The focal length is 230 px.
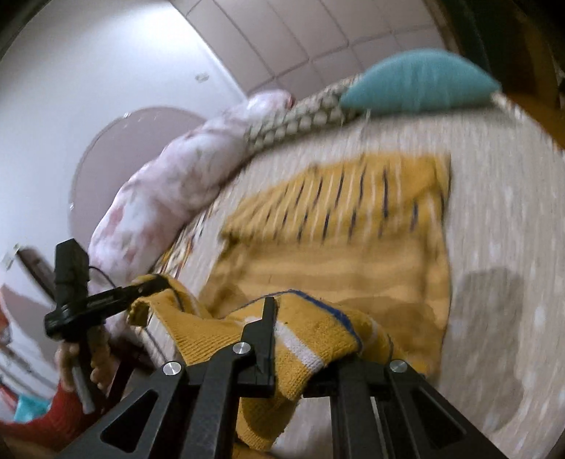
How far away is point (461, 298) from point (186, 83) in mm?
2596

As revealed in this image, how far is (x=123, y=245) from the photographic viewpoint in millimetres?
591

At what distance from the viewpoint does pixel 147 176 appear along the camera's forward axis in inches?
25.01

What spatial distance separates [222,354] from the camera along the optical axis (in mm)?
72

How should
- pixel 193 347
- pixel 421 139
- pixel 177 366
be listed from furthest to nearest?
pixel 421 139 → pixel 193 347 → pixel 177 366

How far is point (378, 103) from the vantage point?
470 mm

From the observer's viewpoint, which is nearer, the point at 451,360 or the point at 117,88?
the point at 451,360

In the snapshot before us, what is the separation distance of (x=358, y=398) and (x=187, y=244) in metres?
0.639

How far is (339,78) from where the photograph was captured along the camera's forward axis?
6.322 feet

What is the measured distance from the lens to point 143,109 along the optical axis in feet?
4.534

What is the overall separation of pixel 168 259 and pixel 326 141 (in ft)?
1.923

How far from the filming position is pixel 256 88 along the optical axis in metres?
2.376

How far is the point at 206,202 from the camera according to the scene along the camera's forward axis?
30.00 inches

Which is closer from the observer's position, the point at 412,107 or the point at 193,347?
the point at 193,347

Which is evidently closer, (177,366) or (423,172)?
(177,366)

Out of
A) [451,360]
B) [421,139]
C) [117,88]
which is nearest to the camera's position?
[451,360]

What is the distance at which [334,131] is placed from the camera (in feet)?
2.068

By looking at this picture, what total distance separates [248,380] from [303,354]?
0.88 inches

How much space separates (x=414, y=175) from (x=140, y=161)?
1695 mm

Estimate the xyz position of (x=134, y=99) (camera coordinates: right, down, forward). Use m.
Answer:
(-1.286, -1.163, 1.403)

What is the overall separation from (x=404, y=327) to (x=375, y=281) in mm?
60

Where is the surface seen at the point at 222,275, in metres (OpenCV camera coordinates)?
(-0.101, 0.077, 0.362)

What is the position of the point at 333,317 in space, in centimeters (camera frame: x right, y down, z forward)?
(2.2, 3.8, 9.0)
